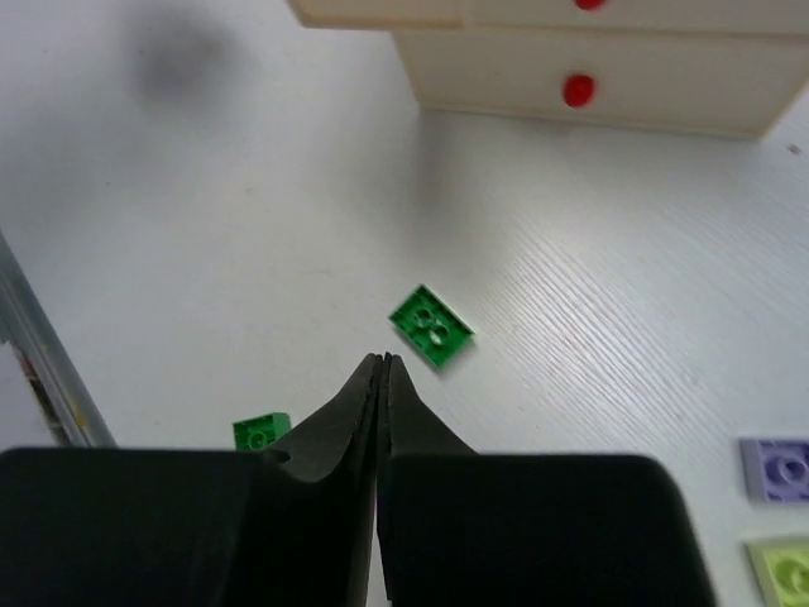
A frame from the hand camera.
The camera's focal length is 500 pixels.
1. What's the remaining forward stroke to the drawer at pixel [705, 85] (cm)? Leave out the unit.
19.3
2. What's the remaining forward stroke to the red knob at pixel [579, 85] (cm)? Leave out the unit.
21.3
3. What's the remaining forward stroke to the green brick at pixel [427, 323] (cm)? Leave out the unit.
11.1
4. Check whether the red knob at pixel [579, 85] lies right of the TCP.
Yes
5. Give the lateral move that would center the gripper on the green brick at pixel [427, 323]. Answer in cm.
right by 2.0
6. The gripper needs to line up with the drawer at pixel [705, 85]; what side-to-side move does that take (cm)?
right by 17.5
